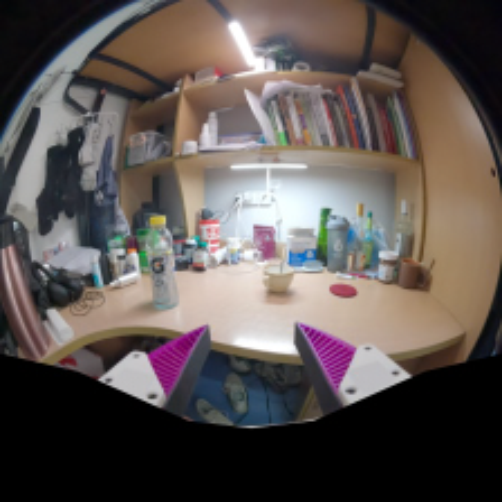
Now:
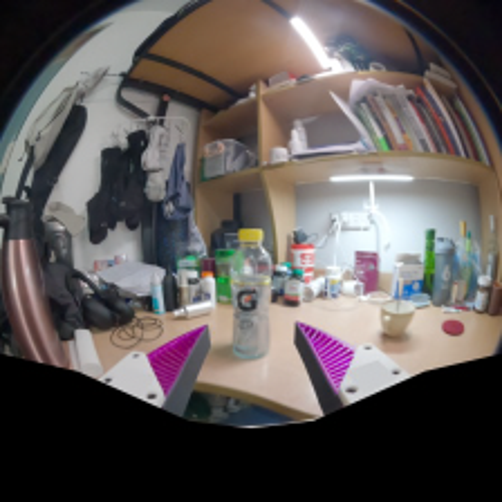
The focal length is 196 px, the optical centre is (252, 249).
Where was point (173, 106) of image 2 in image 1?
[108, 97]
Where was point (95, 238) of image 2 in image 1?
[43, 230]
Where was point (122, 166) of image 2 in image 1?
[62, 162]
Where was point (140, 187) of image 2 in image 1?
[76, 180]
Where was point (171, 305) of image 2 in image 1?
[107, 279]
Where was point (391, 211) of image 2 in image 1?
[291, 191]
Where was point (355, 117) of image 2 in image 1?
[262, 114]
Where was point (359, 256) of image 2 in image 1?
[257, 229]
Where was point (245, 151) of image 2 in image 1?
[163, 141]
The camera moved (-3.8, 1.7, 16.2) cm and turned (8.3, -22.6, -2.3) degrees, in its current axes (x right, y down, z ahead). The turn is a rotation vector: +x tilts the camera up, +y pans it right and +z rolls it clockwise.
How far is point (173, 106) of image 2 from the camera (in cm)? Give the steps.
In image 1: (108, 97)
Lens distortion: too large to triangulate
Depth by eye ≈ 76.4 cm
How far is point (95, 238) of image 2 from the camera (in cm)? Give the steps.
In image 1: (43, 230)
Lens distortion: too large to triangulate
Depth by eye ≈ 54.4 cm
